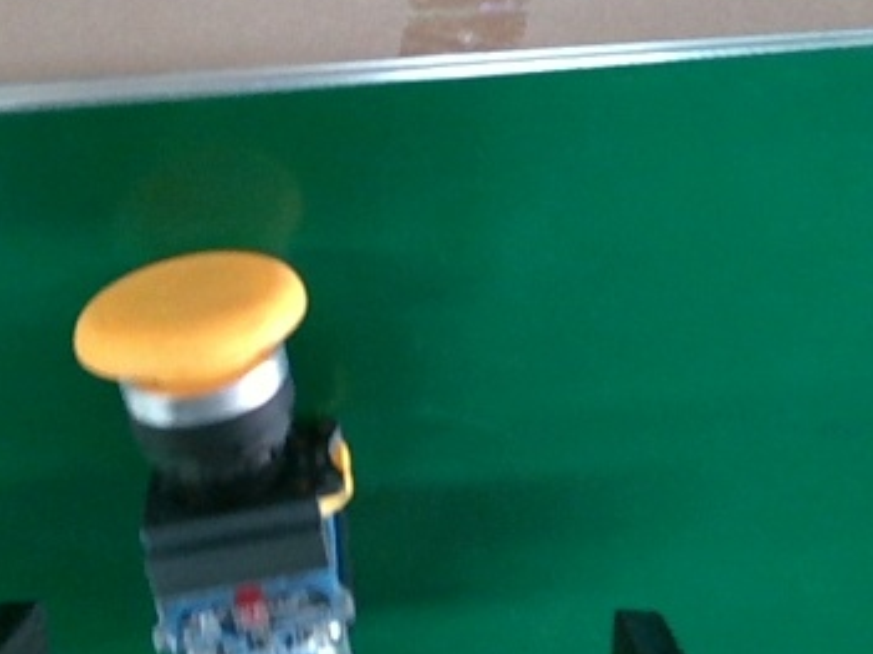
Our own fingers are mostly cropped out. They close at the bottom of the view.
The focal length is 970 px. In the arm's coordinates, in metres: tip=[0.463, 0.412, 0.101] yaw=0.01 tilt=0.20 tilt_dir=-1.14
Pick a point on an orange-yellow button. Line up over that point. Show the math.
Orange-yellow button: pixel (187, 324)
Going straight down, the gripper lands at: (337, 620)
Error right in the image ≈ -0.023 m
Error up in the image ≈ 0.052 m
Image right, in the arm's axes = (cos(yaw), sin(yaw)) = (cos(0.01), sin(0.01)) = (1.000, 0.010)
Image up, in the arm's axes = (-sin(yaw), cos(yaw)) = (-0.010, 1.000)
Move = error right × image right + error up × image up = -0.023 × (1.000, 0.010) + 0.052 × (-0.010, 1.000) = (-0.024, 0.052) m
New position = tip + move = (0.463, 0.412) + (-0.024, 0.052) = (0.439, 0.464) m
Length of the move = √((-0.024)² + 0.052²) = 0.057 m
Lined up already (within 0.02 m)? 0.057 ≥ 0.02, so no
